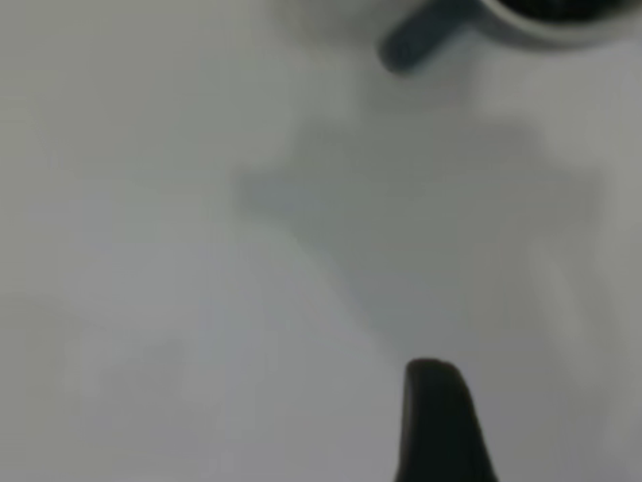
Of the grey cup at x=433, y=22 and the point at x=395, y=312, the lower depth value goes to the grey cup at x=433, y=22.
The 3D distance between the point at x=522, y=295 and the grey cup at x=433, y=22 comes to 13 cm.
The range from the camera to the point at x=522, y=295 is 39 cm.
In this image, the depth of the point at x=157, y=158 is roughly 40 cm.
